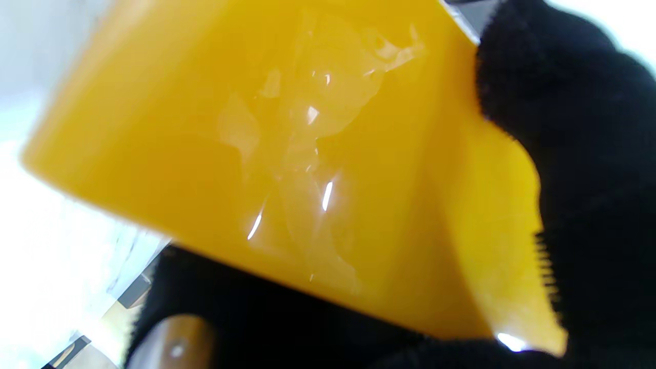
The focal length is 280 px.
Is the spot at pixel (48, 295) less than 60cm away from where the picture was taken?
yes
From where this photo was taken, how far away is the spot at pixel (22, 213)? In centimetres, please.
16.8cm
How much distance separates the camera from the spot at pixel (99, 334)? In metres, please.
0.667m
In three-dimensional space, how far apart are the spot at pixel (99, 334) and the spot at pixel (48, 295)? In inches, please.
19.9in
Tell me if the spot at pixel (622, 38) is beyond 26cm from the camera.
yes
